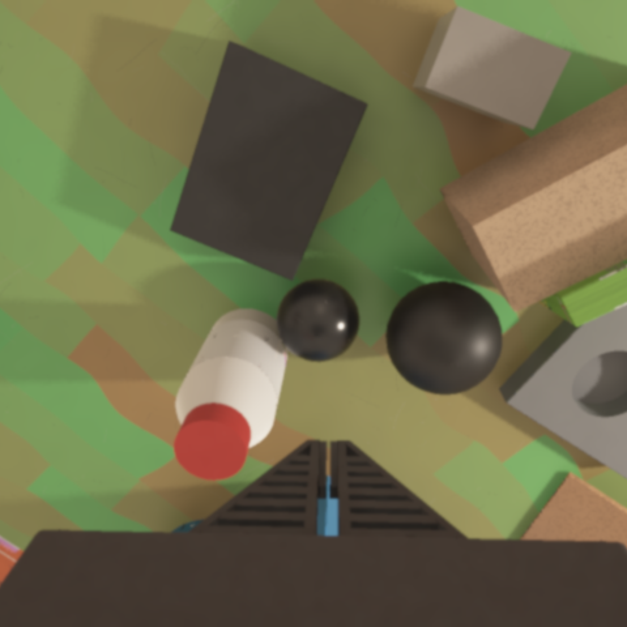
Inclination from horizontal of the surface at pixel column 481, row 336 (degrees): 38
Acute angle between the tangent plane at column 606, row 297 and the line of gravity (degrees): 74
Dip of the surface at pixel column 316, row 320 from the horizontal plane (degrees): 24
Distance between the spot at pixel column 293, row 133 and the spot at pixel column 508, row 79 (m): 0.089
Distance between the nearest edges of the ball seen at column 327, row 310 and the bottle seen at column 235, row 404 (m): 0.004
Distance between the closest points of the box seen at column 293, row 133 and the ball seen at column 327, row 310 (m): 0.005
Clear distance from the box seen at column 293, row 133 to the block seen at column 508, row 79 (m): 0.022
